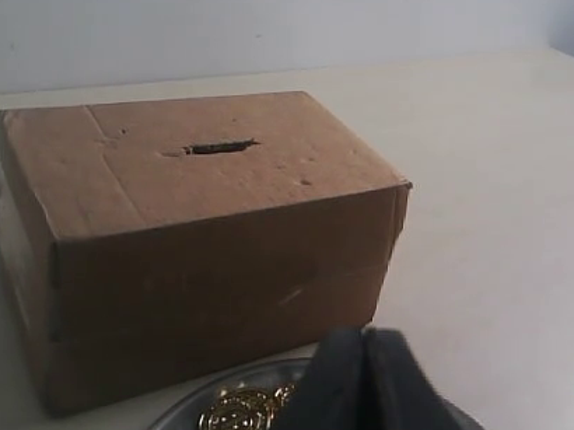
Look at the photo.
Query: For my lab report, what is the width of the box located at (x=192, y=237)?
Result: It measures about 22.3 centimeters.
